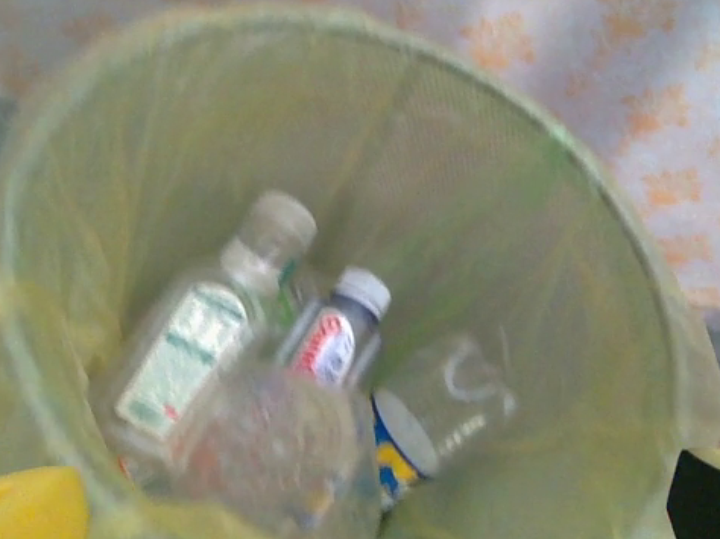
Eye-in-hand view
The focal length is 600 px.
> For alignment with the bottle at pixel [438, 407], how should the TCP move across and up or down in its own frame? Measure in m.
0.033m right, then 0.137m down
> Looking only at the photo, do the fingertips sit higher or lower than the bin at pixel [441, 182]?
lower
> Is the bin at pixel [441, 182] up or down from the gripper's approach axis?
down
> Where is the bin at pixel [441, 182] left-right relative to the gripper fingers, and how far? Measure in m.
0.037m right
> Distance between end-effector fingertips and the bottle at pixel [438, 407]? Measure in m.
0.232m
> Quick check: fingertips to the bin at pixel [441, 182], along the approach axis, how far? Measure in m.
0.262m
